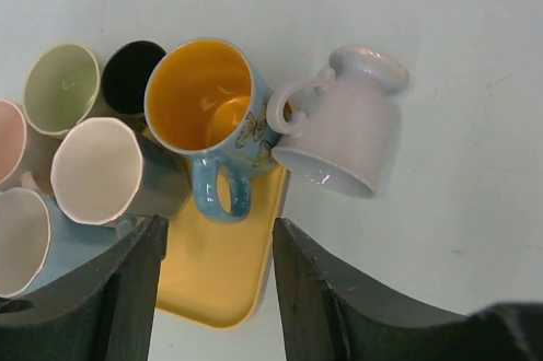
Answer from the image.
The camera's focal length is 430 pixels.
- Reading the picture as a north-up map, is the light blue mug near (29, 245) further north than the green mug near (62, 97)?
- No.
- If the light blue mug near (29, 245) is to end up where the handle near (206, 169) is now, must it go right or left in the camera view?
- Right.
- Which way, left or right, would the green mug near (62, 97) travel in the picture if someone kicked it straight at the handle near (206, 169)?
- Right.
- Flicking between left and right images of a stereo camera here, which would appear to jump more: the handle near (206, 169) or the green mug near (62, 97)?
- The handle.
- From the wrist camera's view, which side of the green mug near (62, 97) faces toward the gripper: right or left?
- Right.
